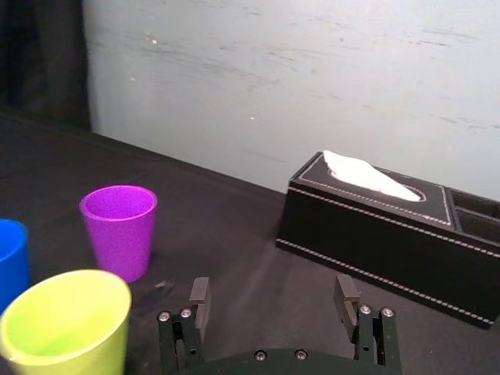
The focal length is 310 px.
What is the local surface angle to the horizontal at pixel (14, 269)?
About 82 degrees
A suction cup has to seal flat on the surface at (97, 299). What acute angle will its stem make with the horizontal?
About 10 degrees
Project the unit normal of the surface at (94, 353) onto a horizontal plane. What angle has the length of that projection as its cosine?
About 8 degrees
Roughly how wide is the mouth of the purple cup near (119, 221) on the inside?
About 2.5 inches
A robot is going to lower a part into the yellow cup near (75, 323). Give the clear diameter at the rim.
About 2.4 inches
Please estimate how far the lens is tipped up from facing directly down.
About 63 degrees
